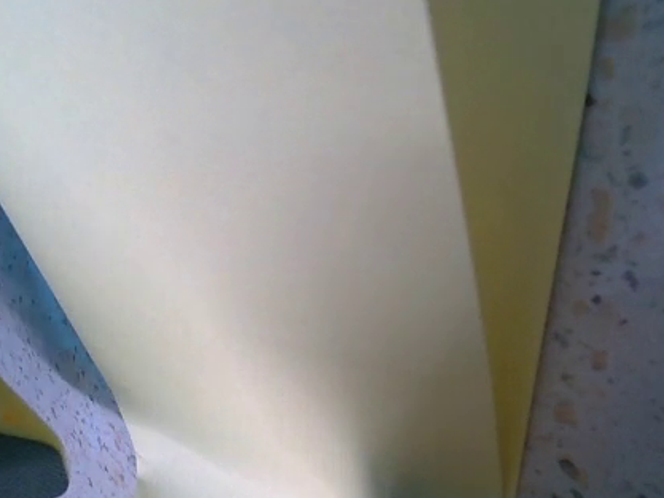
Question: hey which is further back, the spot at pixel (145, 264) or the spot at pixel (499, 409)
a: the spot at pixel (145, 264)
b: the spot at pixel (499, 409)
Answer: a

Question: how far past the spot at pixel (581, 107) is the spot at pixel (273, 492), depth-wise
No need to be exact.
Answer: 5 centimeters

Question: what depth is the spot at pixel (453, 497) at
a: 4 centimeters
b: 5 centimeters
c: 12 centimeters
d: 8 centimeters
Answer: d

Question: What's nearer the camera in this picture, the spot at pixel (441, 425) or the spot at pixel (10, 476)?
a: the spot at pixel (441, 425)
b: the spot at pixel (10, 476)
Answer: a

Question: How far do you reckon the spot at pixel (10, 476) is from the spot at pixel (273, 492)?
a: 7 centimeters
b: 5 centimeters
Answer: a

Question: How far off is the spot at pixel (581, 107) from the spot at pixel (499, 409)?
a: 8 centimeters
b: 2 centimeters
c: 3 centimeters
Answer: c

